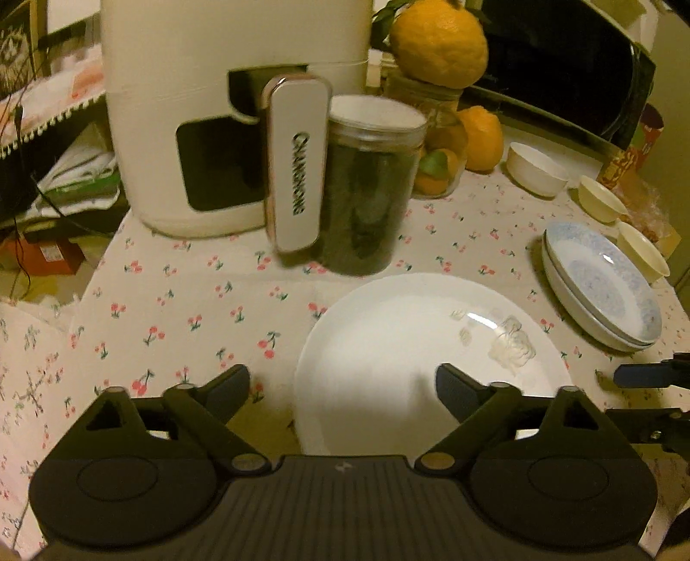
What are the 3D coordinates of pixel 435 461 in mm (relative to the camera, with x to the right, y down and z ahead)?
(20, 35, 59)

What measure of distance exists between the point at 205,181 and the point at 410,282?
0.528ft

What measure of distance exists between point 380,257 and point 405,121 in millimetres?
103

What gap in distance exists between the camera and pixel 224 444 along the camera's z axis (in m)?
0.07

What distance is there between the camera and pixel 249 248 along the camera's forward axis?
0.25 meters

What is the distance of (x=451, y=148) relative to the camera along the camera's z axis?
318 millimetres

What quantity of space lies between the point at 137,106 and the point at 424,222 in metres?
0.27

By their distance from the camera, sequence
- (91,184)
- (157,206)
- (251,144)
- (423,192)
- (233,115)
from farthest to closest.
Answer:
(91,184) > (423,192) > (157,206) > (251,144) > (233,115)

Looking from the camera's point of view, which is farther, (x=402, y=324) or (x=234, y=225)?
(x=234, y=225)

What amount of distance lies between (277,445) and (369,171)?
16.2 cm

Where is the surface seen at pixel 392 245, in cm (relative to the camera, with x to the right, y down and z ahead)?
(3.9, -3.7, 24.2)

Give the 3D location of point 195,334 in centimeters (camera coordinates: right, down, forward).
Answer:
(-9.5, 2.7, 19.4)

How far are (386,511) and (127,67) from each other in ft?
0.83

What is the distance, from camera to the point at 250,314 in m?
0.21

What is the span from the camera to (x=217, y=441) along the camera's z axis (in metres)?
0.07

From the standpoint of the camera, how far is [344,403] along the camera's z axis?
0.556ft

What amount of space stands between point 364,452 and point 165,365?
130 mm

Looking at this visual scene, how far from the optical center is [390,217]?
0.703ft

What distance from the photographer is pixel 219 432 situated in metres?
0.07

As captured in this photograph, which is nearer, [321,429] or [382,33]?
[321,429]

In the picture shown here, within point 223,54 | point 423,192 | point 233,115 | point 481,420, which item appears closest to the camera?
point 481,420

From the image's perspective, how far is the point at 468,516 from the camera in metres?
0.04

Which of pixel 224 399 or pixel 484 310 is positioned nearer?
pixel 224 399
